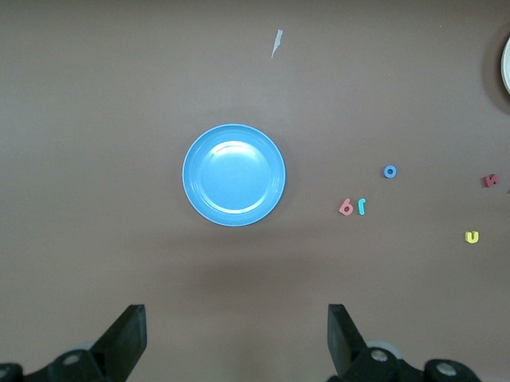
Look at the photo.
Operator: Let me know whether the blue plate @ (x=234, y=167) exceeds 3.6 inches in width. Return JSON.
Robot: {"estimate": true}
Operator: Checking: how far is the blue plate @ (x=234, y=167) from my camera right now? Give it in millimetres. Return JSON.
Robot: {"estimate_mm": 611}
